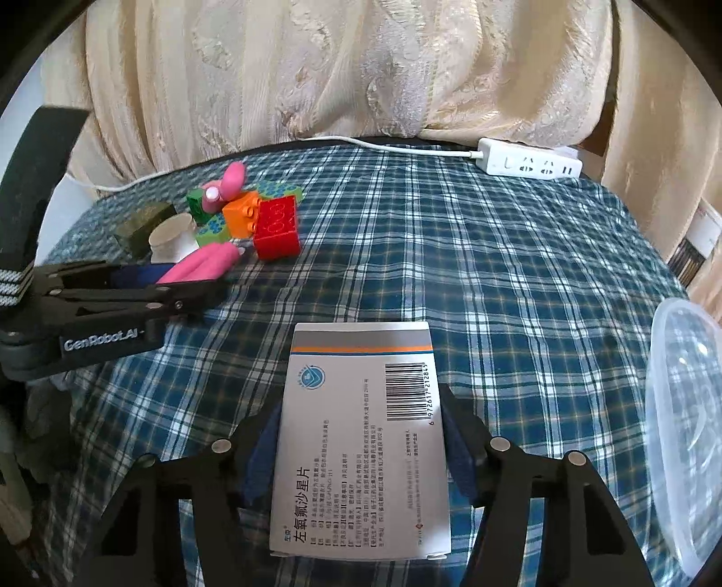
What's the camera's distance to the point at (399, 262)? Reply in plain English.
It's roughly 188 millimeters from the lens.
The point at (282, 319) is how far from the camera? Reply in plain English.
Close to 161 millimeters.
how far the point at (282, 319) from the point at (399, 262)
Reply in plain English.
Around 87 millimeters, point to point.
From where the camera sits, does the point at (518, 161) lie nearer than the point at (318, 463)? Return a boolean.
False
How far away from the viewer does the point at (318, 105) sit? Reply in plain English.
About 334 millimeters.
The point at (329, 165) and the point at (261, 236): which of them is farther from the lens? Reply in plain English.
I think the point at (329, 165).
